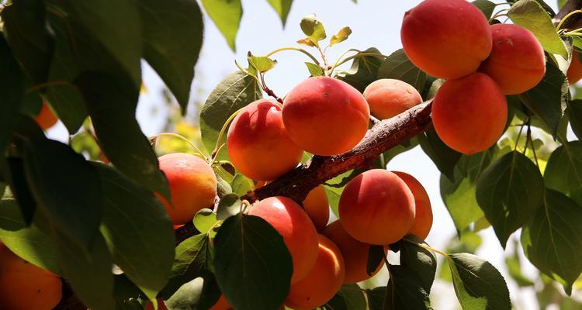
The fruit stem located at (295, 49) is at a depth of 70.3 cm.
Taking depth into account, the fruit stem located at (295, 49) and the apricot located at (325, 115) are 11.9 cm apart.
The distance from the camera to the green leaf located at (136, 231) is 50.1 cm.
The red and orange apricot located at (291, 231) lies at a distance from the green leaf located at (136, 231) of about 10.2 cm.
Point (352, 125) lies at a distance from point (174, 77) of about 14.1 cm.
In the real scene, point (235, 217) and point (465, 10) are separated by 17.5 cm, point to point.
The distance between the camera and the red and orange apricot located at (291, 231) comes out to 57.2 cm.
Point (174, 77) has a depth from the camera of 49.1 cm.
